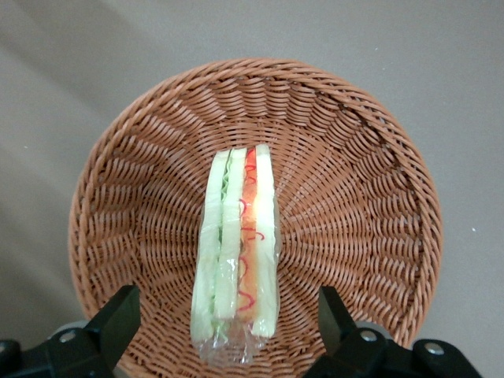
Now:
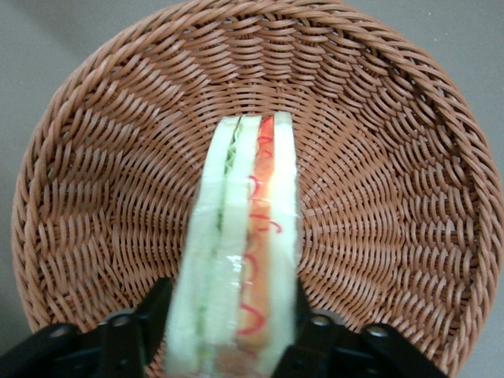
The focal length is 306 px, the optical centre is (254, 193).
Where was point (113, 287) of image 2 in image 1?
[144, 291]
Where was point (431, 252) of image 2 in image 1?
[392, 241]
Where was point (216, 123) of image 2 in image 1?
[212, 156]
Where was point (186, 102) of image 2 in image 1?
[187, 141]
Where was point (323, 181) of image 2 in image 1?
[300, 193]
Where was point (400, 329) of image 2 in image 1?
[373, 305]
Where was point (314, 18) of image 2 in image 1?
[277, 75]
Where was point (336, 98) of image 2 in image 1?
[305, 126]
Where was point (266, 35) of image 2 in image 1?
[243, 88]
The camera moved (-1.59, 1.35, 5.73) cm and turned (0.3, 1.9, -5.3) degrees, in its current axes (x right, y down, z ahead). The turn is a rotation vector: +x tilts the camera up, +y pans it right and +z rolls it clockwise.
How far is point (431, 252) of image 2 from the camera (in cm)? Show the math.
Match in image 1: (392, 241)
Lens distortion: small
Without the rotation = (392, 241) rotated by (-0.3, -1.9, 5.3) degrees = (375, 254)
Parallax in x = 375 - 431 = -56 px
Pixels from centre = 375 - 254 = 121 px
Depth = (focal length * move right - pixels from centre * move ahead) / parallax = (306 * (-1.59) - 121 * 5.73) / (-56) = (-486.54 - 693.33) / (-56) = -1179.87 / (-56) = 21.1 cm
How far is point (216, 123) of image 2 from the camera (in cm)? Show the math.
Match in image 1: (212, 156)
Lens distortion: small
Without the rotation = (212, 156) rotated by (-0.3, -1.9, 5.3) degrees = (205, 153)
Parallax in y = 153 - 123 = 30 px
Pixels from centre = 153 - 193 = -40 px
Depth = (focal length * move down - pixels from centre * move ahead) / parallax = (306 * 1.35 - (-40) * 5.73) / 30 = (413.1 - (-229.2)) / 30 = 642.3 / 30 = 21.4 cm
